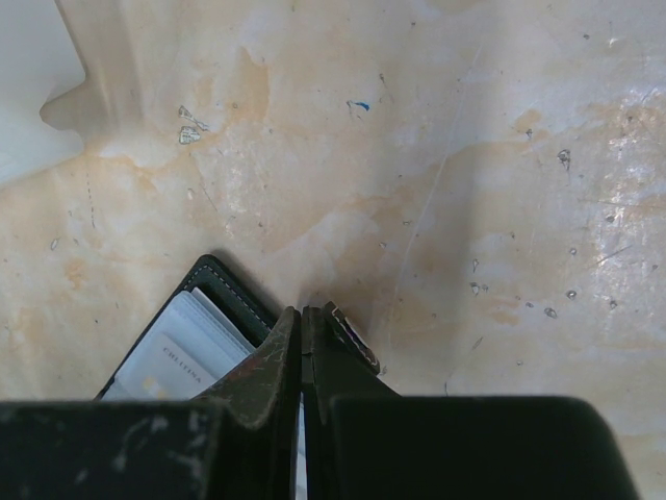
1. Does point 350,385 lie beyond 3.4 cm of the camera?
yes
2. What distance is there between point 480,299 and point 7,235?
about 19.6 cm
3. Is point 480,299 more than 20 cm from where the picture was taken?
no
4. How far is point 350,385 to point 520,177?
about 7.2 cm
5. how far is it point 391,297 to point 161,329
about 8.5 cm
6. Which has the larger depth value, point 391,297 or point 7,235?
point 7,235
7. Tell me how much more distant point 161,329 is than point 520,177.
about 4.4 cm
